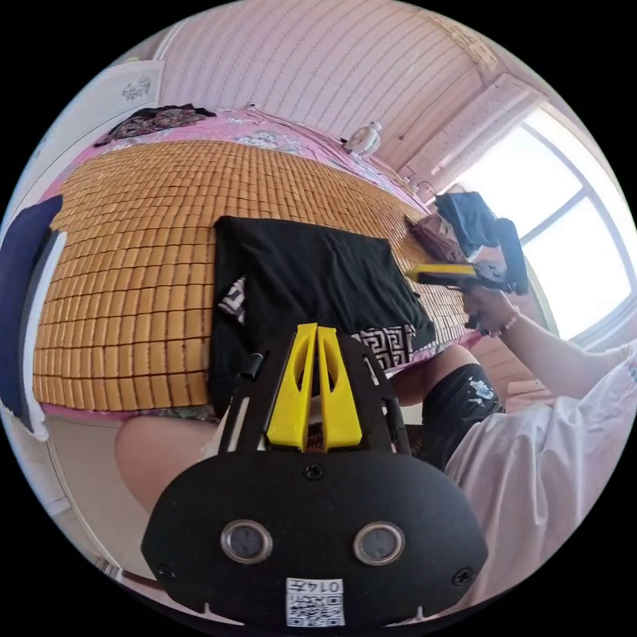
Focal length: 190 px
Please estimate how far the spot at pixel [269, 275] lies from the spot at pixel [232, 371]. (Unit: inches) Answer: 5.2
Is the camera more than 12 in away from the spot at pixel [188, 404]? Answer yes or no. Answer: no
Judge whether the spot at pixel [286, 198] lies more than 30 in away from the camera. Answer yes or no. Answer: no
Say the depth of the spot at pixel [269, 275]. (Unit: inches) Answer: 9.5
